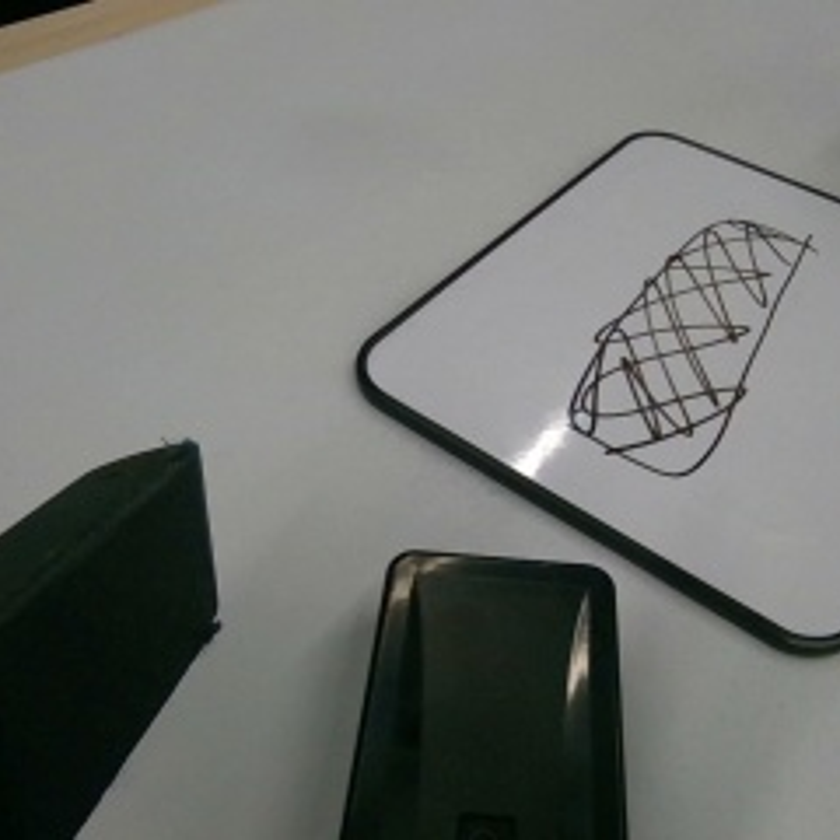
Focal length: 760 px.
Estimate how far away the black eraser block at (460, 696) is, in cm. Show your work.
True size: about 4.8 cm
Edges: (369, 696), (617, 696)
Apparent size = 617 - 369 = 248 px
Depth = focal length * true size / apparent size = 760 * 4.8 / 248 = 14.7 cm
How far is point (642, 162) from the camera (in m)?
0.334
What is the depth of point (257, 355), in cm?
24.2
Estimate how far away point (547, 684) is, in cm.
14.7
